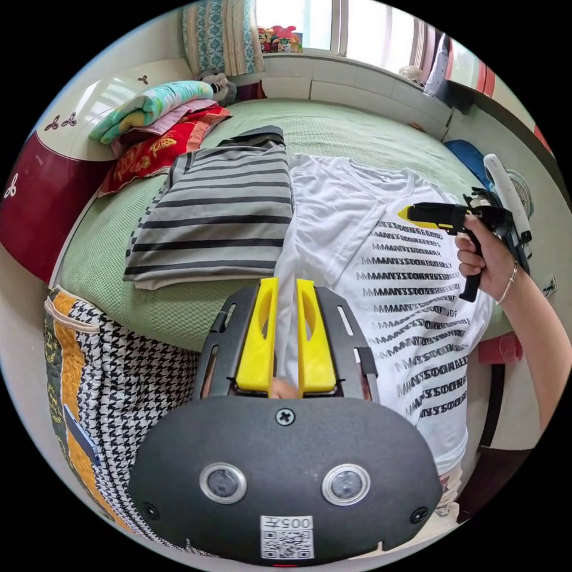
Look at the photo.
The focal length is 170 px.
<question>Am I right that the surface at [354, 207] is closer to the camera than the surface at [176, 232], or not?</question>
<answer>Nope</answer>
<question>distance camera the surface at [144, 324]</question>
<answer>Looking through the camera, the surface at [144, 324] is about 0.231 m away.</answer>
<question>From this vantage point, how far off is the surface at [236, 214]?</question>
<answer>In camera coordinates, the surface at [236, 214] has a depth of 0.228 m.</answer>
<question>Length of the straight line joining the surface at [354, 207] and the surface at [236, 214]?</question>
<answer>Measured in 3D, the distance from the surface at [354, 207] to the surface at [236, 214] is 0.216 m.</answer>
<question>Tell me: the surface at [299, 159] or the surface at [270, 263], which is nearer the camera?</question>
<answer>Between the surface at [299, 159] and the surface at [270, 263], the one closer to the camera is the surface at [270, 263].</answer>
<question>Estimate how far from the lens the surface at [325, 335] is.</question>
<answer>The surface at [325, 335] sits 0.082 m from the camera.</answer>
